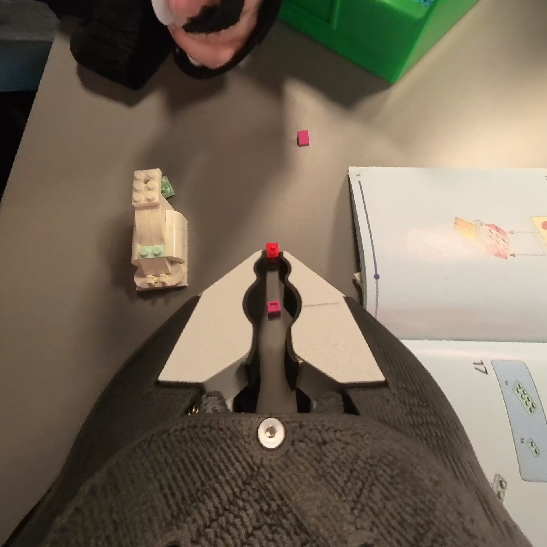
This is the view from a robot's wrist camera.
Q: Tell me how far into the scene the magenta brick at pixel (274,308) sits, measured from the camera.
A: 14.6 centimeters from the camera.
Q: How far away does the open instruction booklet at pixel (449,254) sit from the point where this was shot?
A: Close to 14.0 centimeters.
Q: Compute the depth of the small red brick at pixel (271,249) in camera coordinates.
A: Somewhere near 14.8 centimeters.
Q: please estimate depth for the grey tabletop at pixel (231,165)
A: It's roughly 17.7 centimeters from the lens.
